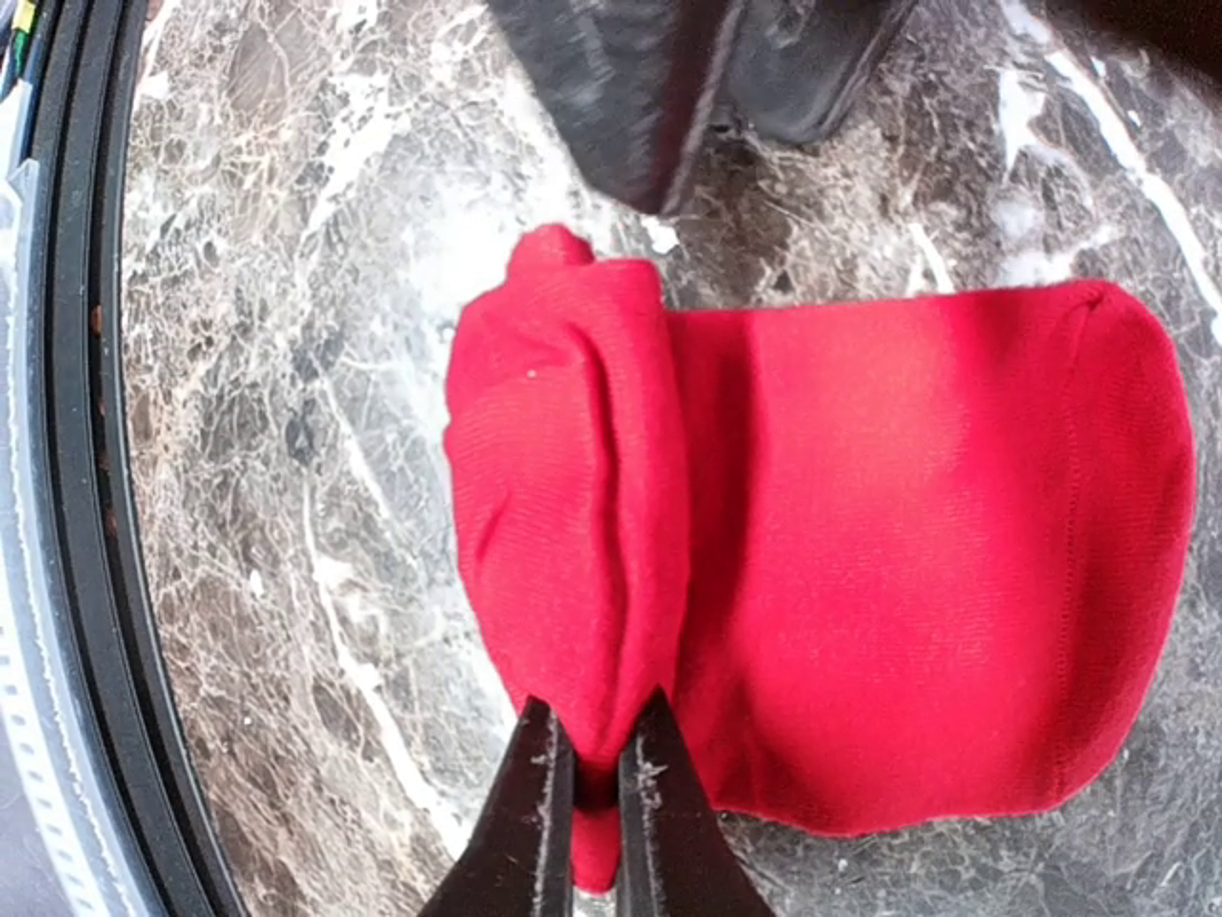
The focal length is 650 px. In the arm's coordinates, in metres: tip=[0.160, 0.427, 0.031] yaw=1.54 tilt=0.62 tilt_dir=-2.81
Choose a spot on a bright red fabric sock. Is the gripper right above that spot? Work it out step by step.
Bright red fabric sock: pixel (881, 533)
Going straight down, the gripper lands at: (635, 643)
Offset right in the picture ≈ 0.036 m
Offset up in the picture ≈ 0.020 m
Picture right, in the arm's axes = (cos(yaw), sin(yaw)) = (cos(1.54), sin(1.54)) = (0.031, 1.000)
Picture up, in the arm's axes = (-sin(yaw), cos(yaw)) = (-1.000, 0.031)
Move = offset right * picture right + offset up * picture up = 0.036 * (0.031, 1.000) + 0.020 * (-1.000, 0.031) = (-0.019, 0.037) m
Goal = tip + move = (0.160, 0.427) + (-0.019, 0.037) = (0.141, 0.464) m
Distance to move = sqrt((-0.019)^2 + 0.037^2) = 0.042 m
Lined up (within 0.02 m)? 0.042 >= 0.02, so no
